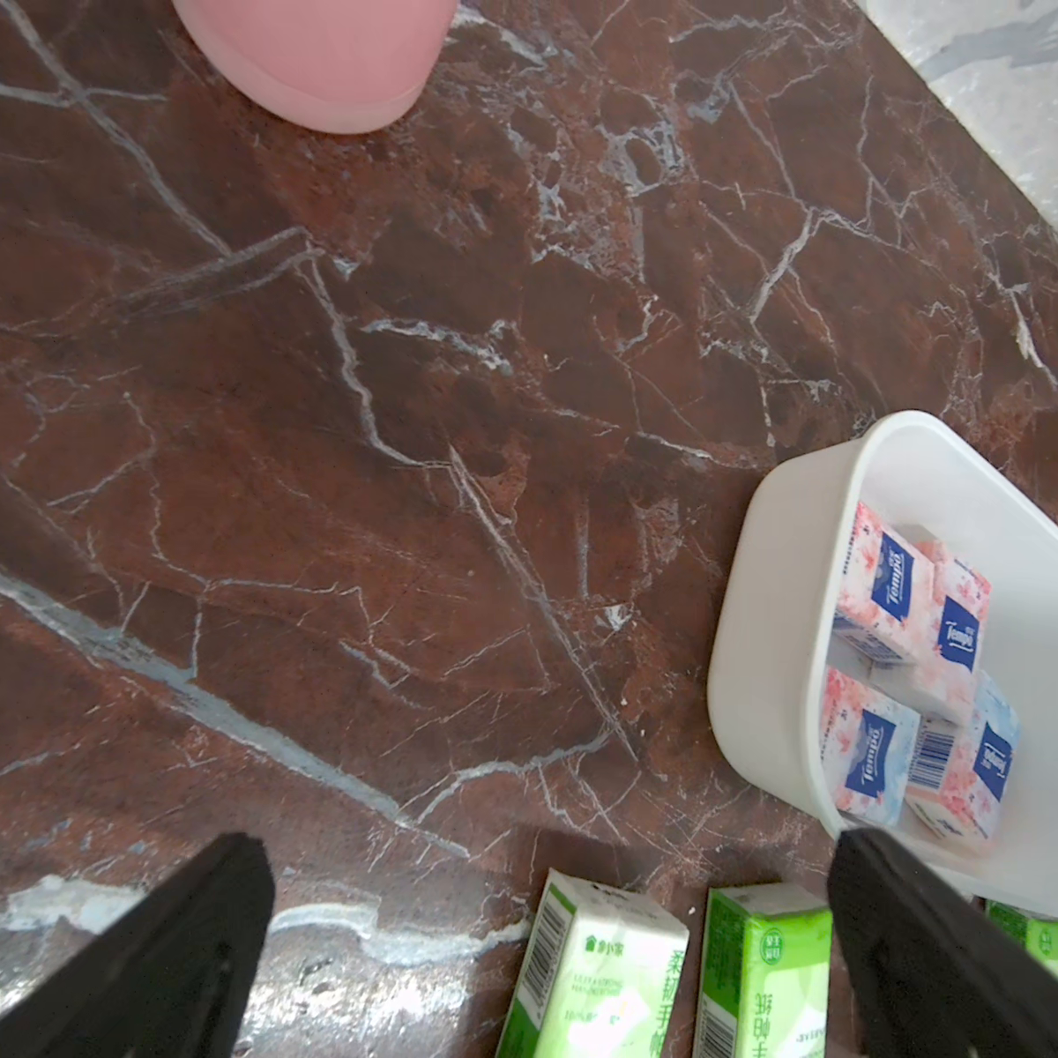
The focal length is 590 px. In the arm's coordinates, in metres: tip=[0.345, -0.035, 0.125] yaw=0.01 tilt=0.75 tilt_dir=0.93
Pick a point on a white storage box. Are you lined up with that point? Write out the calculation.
White storage box: pixel (907, 468)
Where the gripper would land, going straight down: (378, 723)
Offset right in the picture ≈ 0.228 m
Offset up in the picture ≈ 0.093 m
Picture right, in the arm's axes = (cos(yaw), sin(yaw)) = (cos(0.01), sin(0.01)) = (1.000, 0.010)
Picture up, in the arm's axes = (-sin(yaw), cos(yaw)) = (-0.010, 1.000)
Move = offset right * picture right + offset up * picture up = 0.228 * (1.000, 0.010) + 0.093 * (-0.010, 1.000) = (0.227, 0.095) m
Target = tip + move = (0.345, -0.035) + (0.227, 0.095) = (0.572, 0.060) m
Length of the move = sqrt(0.227^2 + 0.095^2) = 0.246 m
Lined up (within 0.02 m)? 0.246 >= 0.02, so no
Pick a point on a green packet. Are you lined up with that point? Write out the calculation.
Green packet: pixel (607, 945)
Where the gripper would land, going straight down: (378, 723)
Offset right in the picture ≈ 0.070 m
Offset up in the picture ≈ -0.070 m
Picture right, in the arm's axes = (cos(yaw), sin(yaw)) = (cos(0.01), sin(0.01)) = (1.000, 0.010)
Picture up, in the arm's axes = (-sin(yaw), cos(yaw)) = (-0.010, 1.000)
Move = offset right * picture right + offset up * picture up = 0.070 * (1.000, 0.010) + (-0.070) * (-0.010, 1.000) = (0.071, -0.069) m
Target = tip + move = (0.345, -0.035) + (0.071, -0.069) = (0.416, -0.104) m
Length of the move = sqrt(0.071^2 + (-0.069)^2) = 0.099 m
Lined up (within 0.02 m)? 0.099 >= 0.02, so no
